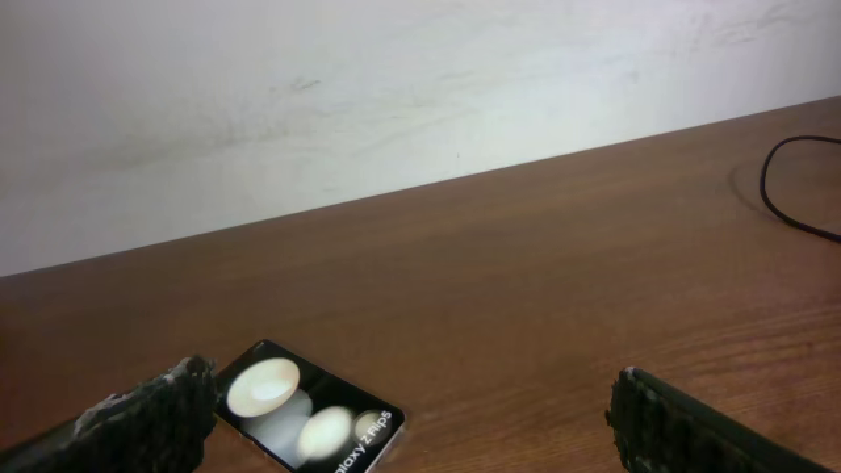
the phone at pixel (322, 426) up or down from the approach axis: Down.
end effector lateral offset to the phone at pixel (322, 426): Left by 7 cm.
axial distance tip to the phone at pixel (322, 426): 13 cm.
